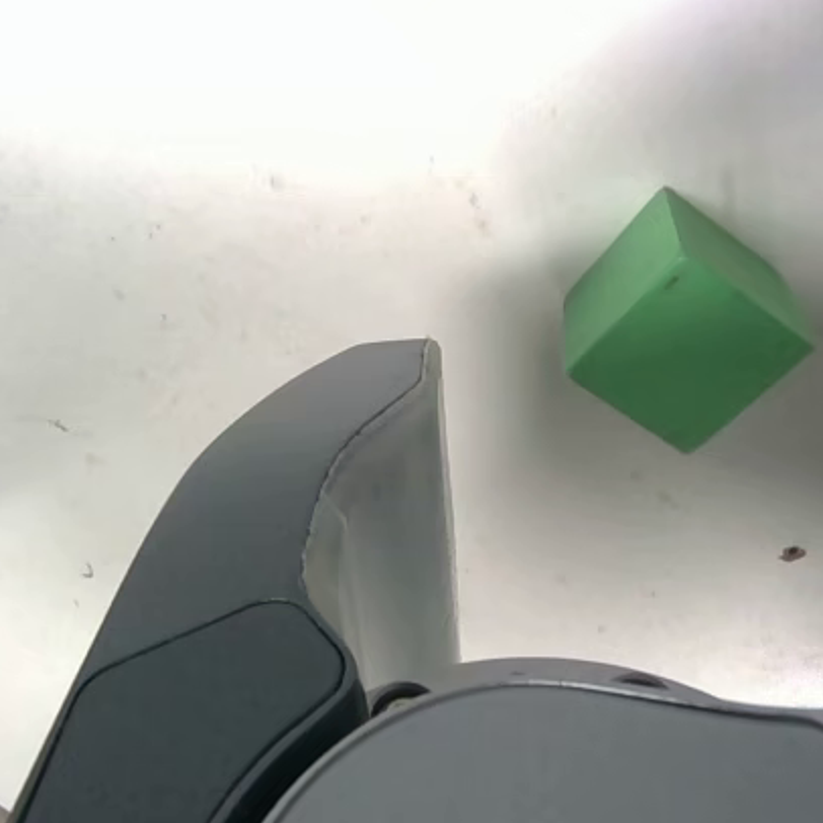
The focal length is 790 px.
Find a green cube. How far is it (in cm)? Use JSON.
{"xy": [686, 327], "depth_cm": 17.5}
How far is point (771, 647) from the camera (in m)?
0.292
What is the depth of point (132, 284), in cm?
23.6
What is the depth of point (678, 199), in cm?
19.6
